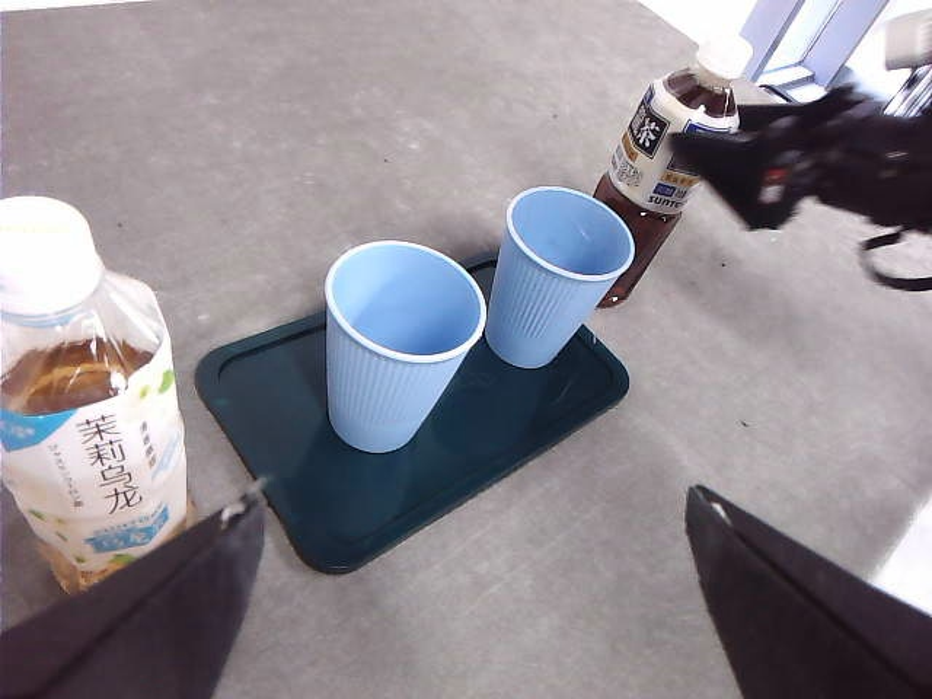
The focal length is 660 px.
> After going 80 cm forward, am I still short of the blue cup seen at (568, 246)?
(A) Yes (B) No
(B)
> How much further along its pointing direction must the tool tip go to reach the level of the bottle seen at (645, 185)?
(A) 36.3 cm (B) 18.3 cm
(A)
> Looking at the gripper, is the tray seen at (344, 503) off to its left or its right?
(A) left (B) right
(A)
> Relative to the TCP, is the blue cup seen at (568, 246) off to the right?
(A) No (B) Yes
(B)
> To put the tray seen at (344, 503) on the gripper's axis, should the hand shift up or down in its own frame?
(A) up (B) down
(B)
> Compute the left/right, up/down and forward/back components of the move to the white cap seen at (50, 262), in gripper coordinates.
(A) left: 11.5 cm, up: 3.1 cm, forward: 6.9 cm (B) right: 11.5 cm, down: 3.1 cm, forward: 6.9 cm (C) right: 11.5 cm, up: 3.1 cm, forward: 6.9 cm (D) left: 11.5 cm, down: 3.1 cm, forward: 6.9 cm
(A)
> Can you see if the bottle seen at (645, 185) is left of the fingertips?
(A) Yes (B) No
(B)
